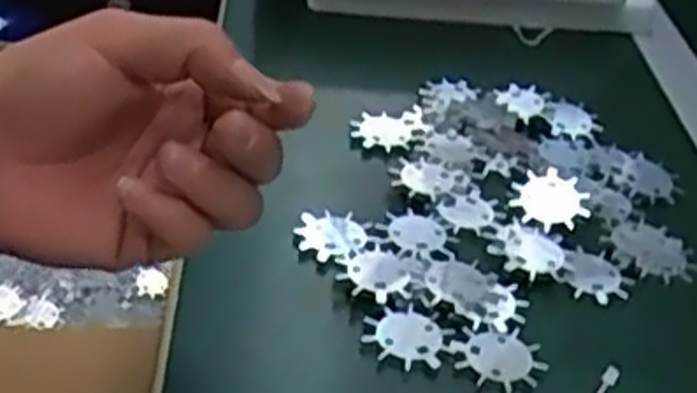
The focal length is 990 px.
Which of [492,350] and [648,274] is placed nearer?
[492,350]

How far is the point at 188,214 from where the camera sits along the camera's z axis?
350 millimetres

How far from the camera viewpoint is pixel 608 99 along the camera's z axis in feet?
2.381

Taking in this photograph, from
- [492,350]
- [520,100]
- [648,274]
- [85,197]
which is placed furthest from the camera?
[520,100]

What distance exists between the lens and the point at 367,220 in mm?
496

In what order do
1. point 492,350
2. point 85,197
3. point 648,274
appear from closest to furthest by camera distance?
1. point 85,197
2. point 492,350
3. point 648,274

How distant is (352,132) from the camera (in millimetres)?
579

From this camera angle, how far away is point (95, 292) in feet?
3.077

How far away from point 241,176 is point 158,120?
0.044 metres

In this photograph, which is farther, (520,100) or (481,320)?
(520,100)

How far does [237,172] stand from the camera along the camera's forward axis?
355mm

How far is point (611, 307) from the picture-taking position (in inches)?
18.52

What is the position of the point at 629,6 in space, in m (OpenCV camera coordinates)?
(0.212, -0.144, 0.757)

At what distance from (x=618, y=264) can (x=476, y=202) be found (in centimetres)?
7.9

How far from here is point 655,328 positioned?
46.5 cm

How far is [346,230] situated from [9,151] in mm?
190

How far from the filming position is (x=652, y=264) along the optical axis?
49.7 centimetres

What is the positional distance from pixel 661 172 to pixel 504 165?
0.087 metres

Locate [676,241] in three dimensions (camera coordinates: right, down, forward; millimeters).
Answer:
(168, 23, 509)

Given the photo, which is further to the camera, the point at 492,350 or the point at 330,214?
the point at 330,214

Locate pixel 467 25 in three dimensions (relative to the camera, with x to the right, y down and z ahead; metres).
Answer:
(0.085, -0.122, 0.714)

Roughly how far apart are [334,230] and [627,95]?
0.317 meters

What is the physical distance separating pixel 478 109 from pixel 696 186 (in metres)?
0.134
